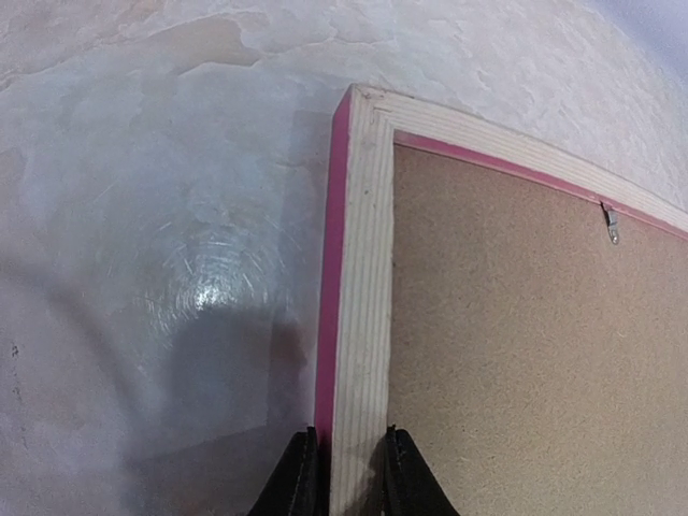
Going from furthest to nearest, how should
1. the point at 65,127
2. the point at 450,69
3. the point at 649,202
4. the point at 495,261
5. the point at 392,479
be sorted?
1. the point at 649,202
2. the point at 450,69
3. the point at 495,261
4. the point at 65,127
5. the point at 392,479

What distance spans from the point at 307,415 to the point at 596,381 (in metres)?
0.123

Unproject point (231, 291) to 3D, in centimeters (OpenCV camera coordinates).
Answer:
(-3.2, 0.9, 10.3)

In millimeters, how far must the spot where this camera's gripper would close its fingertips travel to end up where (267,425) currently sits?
24

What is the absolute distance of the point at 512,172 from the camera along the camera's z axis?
0.456 ft

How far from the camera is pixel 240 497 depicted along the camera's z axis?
0.091 metres

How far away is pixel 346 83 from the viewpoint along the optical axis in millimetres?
131

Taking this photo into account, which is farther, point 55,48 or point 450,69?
point 450,69

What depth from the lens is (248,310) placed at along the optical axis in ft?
0.341

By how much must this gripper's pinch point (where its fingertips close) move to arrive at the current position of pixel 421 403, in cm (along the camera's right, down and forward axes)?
(2.2, -0.6, 1.5)

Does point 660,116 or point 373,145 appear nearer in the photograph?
point 373,145

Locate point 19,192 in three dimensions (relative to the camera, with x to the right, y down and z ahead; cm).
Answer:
(-10.2, -2.1, 8.7)

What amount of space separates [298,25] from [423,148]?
7.1 centimetres

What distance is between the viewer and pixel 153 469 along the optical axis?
8.5cm

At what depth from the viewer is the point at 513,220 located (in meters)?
0.135

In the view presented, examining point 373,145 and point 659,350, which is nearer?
point 373,145

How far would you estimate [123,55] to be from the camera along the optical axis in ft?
0.347

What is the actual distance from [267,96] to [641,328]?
20.1cm

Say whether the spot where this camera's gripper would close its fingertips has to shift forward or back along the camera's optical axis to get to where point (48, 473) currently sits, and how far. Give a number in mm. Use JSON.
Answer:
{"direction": "back", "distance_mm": 20}

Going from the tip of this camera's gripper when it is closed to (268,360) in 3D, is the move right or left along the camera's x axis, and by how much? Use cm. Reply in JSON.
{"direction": "left", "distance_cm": 2.3}

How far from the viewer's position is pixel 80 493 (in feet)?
0.248

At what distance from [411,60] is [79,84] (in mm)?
130

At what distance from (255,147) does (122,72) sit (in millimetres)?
58

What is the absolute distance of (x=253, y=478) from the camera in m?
0.093

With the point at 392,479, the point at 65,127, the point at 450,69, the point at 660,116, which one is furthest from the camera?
the point at 660,116

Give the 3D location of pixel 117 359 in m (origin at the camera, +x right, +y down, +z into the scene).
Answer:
(-0.062, 0.028, 0.089)

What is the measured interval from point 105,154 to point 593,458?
0.222 meters
